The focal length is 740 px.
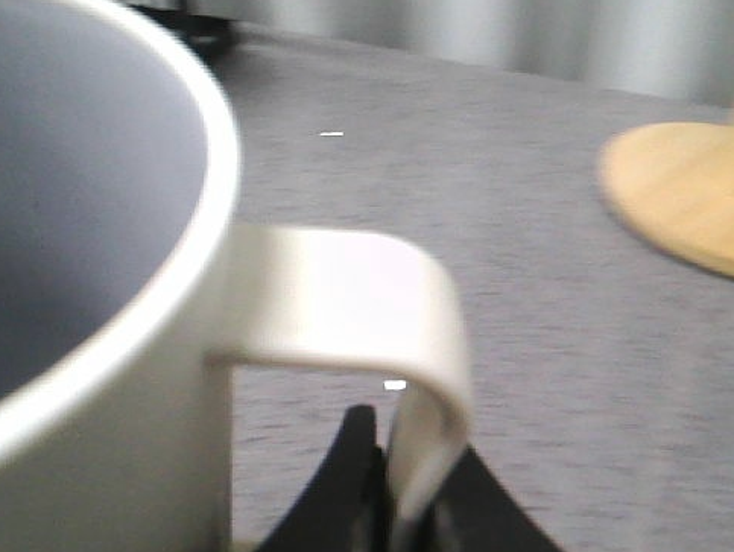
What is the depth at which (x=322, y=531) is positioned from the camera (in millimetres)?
79

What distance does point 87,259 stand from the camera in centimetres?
10.7

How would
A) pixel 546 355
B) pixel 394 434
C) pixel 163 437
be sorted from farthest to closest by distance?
1. pixel 546 355
2. pixel 394 434
3. pixel 163 437

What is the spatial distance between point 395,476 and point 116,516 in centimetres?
3.5

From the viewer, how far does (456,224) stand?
0.36 m

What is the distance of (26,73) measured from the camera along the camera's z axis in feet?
0.30

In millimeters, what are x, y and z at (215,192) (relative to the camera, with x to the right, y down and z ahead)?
(-13, -7, 66)

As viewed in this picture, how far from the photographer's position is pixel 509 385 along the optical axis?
278 mm

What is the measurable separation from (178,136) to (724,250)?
0.995 ft

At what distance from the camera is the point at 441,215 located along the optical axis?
363mm

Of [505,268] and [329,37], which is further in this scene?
[329,37]

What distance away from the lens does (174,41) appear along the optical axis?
0.08m

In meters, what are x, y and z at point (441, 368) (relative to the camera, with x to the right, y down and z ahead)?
(0.007, 0.009, 0.071)

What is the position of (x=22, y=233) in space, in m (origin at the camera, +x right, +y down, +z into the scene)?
(-0.047, -0.006, 0.105)

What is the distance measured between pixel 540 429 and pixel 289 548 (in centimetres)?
20.0

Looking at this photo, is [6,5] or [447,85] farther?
[447,85]

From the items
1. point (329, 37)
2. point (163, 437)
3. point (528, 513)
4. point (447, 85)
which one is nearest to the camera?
point (163, 437)

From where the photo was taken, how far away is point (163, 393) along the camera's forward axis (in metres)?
0.06

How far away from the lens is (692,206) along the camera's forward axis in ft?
1.15

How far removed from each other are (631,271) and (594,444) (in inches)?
4.02

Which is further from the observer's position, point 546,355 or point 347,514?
point 546,355

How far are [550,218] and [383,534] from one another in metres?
0.29

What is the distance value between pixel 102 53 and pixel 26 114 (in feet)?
0.05
